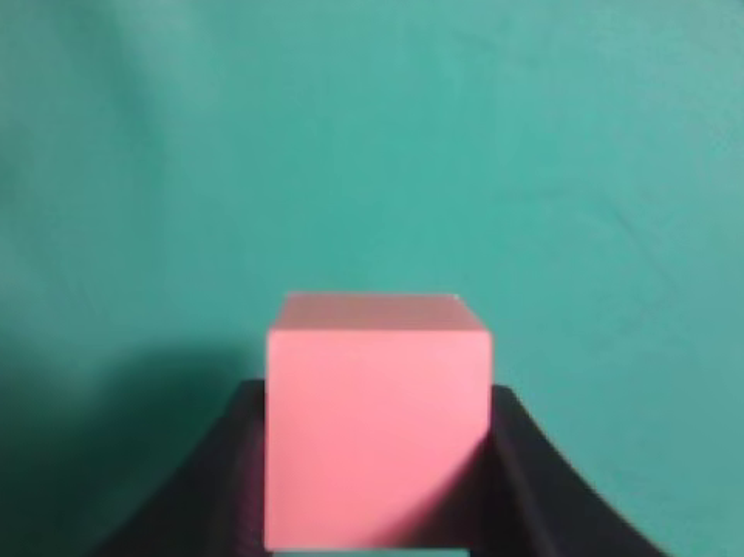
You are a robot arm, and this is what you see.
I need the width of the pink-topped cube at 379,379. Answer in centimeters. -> 2.9 cm
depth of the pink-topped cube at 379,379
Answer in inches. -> 3.9 in
